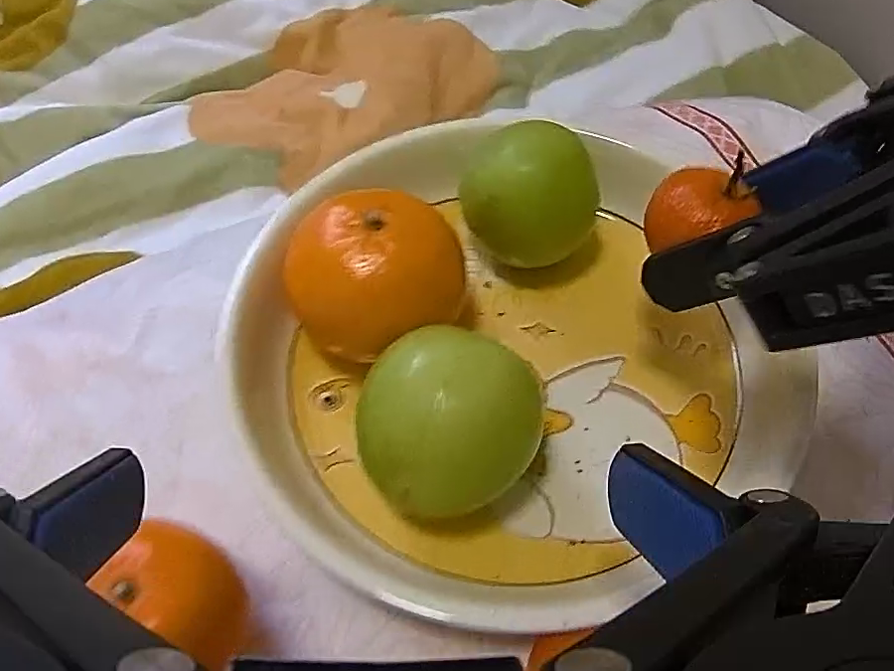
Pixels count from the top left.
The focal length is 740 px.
Let's figure out how wide the small green apple @ column 450, row 407 is. (Unit: mm) Just the number.
=> 51
Tell me the distance from the viewpoint to the small green apple @ column 450, row 407. (Unit: mm) Just the number.
=> 195
Calculate the distance from the plate @ column 693, row 385 to the small green apple @ column 450, row 407. (Unit: mm) Just the number.
=> 101
